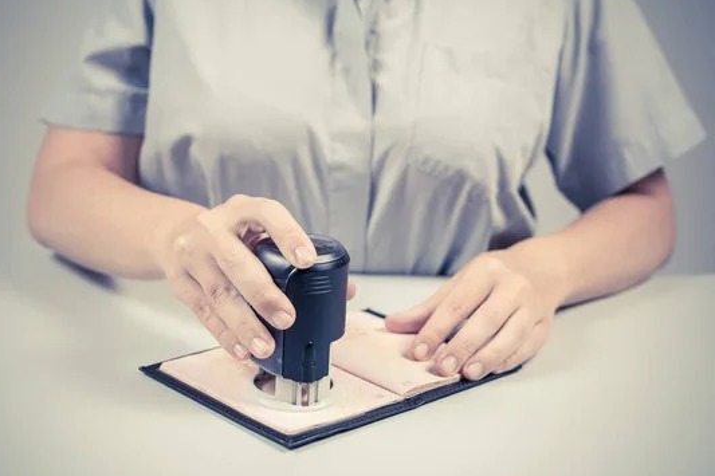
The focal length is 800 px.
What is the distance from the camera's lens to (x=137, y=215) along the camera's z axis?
0.81 metres

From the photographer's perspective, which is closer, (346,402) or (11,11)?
(346,402)

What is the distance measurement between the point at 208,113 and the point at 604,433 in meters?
0.54

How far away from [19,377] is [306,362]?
243mm

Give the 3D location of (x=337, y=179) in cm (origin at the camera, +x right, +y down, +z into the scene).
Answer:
(-2, -7, 94)

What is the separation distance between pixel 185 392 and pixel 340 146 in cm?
41

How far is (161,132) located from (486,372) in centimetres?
48

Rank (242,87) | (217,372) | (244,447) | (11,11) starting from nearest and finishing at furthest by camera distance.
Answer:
(244,447) < (217,372) < (242,87) < (11,11)

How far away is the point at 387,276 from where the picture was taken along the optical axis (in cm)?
97

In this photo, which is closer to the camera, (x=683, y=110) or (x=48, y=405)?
(x=48, y=405)

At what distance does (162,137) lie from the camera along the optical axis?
914 mm

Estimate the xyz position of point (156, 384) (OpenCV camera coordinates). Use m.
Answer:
(-0.16, 0.11, 0.62)

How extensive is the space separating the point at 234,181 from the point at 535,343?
0.41 metres

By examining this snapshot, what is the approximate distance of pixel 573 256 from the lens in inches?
34.0

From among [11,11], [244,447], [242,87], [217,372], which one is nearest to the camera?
[244,447]

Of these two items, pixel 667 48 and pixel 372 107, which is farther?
pixel 667 48

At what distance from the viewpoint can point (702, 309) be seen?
2.89 feet

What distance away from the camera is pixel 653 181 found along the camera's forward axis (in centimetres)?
103

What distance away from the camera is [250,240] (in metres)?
0.62

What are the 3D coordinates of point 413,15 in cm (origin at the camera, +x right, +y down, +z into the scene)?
(7, -26, 94)

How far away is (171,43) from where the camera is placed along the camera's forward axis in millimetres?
913

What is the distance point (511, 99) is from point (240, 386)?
516 mm

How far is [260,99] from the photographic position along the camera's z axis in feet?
2.92
